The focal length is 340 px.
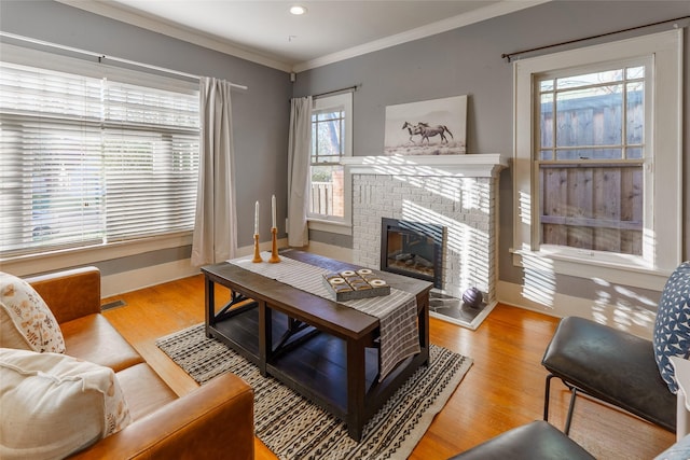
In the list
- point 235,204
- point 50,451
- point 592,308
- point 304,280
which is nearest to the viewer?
point 50,451

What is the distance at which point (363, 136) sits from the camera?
399 centimetres

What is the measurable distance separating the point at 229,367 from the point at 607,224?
9.61ft

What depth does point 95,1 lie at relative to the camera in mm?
2912

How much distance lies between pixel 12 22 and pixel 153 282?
239 centimetres

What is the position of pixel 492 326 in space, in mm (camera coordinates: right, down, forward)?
(1142, 753, 2676)

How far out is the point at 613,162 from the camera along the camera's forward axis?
102 inches

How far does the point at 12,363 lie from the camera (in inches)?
30.8

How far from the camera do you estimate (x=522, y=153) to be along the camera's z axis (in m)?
2.92

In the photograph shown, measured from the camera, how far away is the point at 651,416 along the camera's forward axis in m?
1.17

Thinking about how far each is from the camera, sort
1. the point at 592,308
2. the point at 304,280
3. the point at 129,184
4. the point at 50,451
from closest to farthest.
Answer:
the point at 50,451 < the point at 304,280 < the point at 592,308 < the point at 129,184

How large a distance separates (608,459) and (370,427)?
986 mm

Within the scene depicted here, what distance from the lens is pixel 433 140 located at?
335 cm

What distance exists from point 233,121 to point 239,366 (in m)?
2.96

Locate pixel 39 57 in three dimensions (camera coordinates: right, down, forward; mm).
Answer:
(-2395, -1352, 2703)

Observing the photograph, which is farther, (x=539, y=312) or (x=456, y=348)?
(x=539, y=312)

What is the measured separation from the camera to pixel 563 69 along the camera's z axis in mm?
2730

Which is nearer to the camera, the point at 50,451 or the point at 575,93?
the point at 50,451

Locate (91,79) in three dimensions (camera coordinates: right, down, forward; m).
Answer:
(-2.19, -1.30, 2.98)

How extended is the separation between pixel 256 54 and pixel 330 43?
95 cm

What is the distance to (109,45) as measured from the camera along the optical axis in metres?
3.06

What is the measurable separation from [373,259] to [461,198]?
118 centimetres

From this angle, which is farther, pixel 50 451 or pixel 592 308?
pixel 592 308
